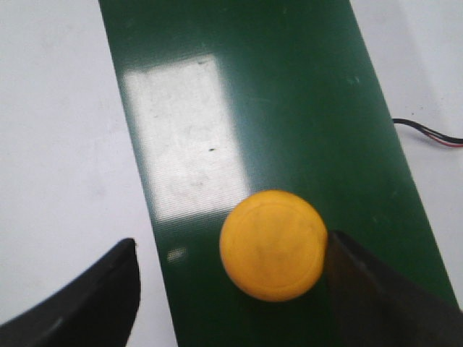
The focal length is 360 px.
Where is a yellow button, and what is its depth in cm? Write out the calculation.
Location: (273, 236)
Edge pixels: (264, 300), (281, 191)
Apparent size = √((281 − 264)² + (300 − 191)²) = 110 px
True size ≈ 3.7 cm
Depth = focal length × true size ÷ apparent size = 360 × 3.7 ÷ 110 = 12.1 cm
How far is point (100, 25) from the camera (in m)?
0.294
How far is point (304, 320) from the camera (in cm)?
18.8
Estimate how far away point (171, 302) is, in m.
0.191
